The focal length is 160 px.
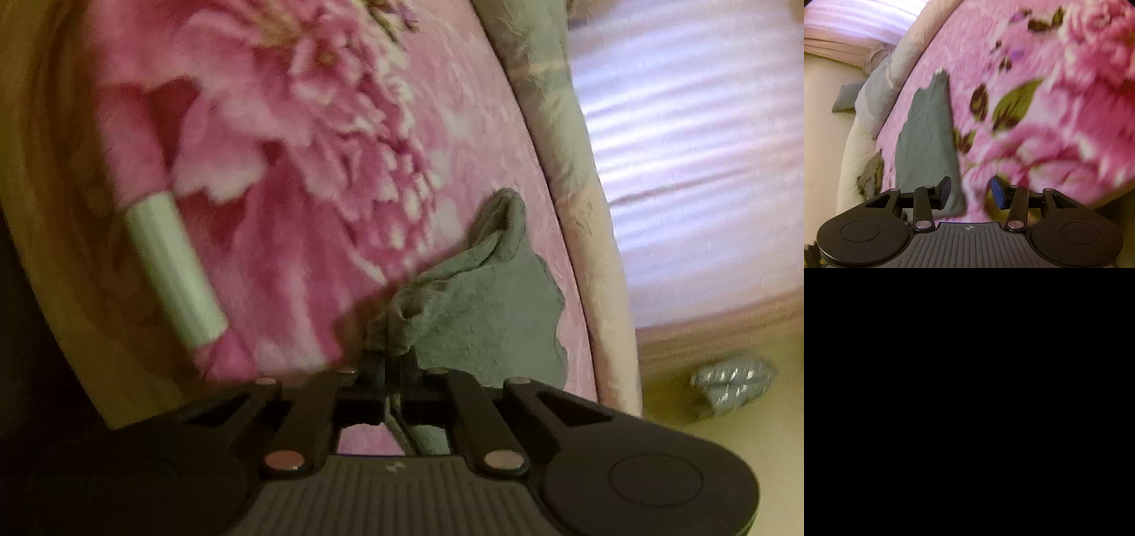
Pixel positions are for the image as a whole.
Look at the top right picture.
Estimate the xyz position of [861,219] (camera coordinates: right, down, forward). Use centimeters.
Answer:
(-4.8, 3.7, 4.9)

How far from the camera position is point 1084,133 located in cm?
10.8

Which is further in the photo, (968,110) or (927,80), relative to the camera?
(927,80)

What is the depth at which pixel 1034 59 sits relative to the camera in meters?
0.17

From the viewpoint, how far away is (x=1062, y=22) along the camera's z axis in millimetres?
137

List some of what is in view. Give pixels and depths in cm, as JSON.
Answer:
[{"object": "grey-green soft fabric garment", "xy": [928, 131], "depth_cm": 30.9}]

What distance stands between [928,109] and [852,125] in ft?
4.43

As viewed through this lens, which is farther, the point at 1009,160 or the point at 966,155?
the point at 966,155

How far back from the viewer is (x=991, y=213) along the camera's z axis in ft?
0.54

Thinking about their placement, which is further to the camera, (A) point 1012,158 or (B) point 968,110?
(B) point 968,110

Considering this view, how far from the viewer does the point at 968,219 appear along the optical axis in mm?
190

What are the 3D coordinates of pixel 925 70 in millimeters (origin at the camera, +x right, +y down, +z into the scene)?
(-158, -234, 521)

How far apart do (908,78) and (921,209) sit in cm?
77.1

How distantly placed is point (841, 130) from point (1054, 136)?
1.58 meters

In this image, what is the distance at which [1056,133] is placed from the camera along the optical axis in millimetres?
131

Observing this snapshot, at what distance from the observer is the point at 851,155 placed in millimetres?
957

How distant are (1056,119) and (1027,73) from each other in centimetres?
7.3

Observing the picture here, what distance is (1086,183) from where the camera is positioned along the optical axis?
97 millimetres
